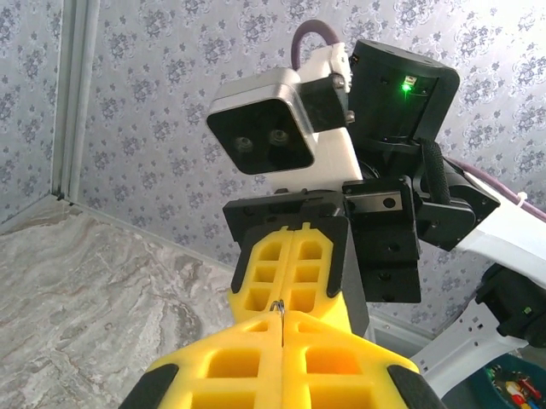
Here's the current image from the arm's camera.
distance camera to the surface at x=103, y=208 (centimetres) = 82.9
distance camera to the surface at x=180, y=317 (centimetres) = 63.2
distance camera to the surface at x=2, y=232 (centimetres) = 62.6
